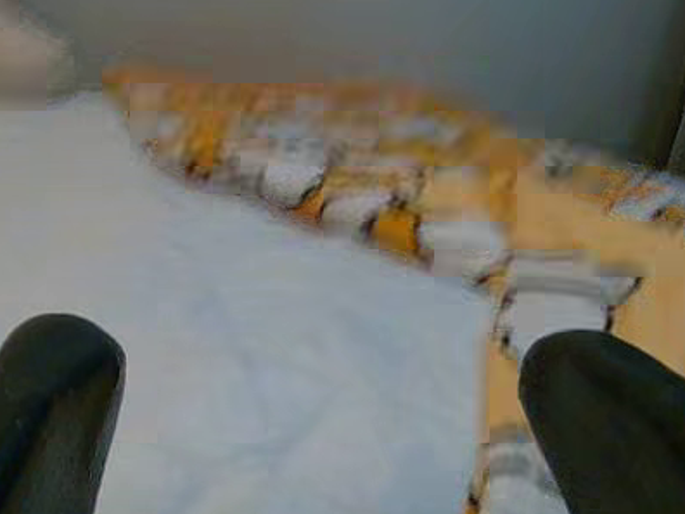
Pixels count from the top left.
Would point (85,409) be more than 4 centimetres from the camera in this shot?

Yep.

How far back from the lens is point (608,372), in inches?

Approximately 3.5 inches.

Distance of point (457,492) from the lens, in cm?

Approximately 39.9 centimetres.

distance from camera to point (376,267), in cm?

Approximately 65.7 centimetres.

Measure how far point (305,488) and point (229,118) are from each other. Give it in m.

Approximately 0.891 metres.

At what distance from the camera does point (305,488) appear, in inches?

Approximately 14.9 inches.

